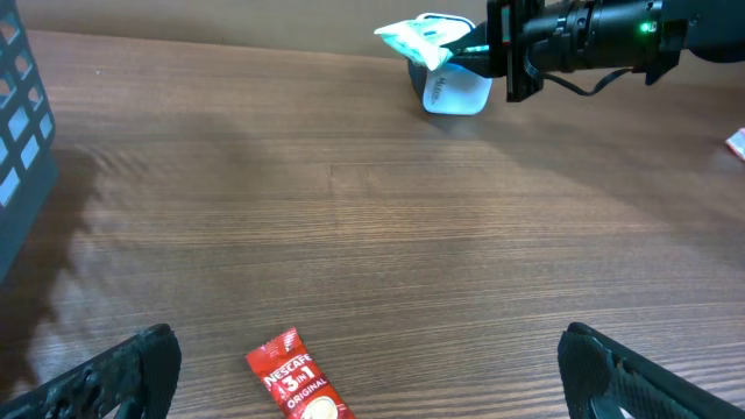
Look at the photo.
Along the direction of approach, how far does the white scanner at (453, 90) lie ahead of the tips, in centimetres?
Approximately 41.8 centimetres.

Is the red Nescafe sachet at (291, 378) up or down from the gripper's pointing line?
The gripper should go down.

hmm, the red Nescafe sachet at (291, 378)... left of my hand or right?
Should be left.

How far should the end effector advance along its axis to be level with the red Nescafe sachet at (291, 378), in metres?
Looks like 0.079 metres.

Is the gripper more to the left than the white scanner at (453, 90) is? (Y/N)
Y

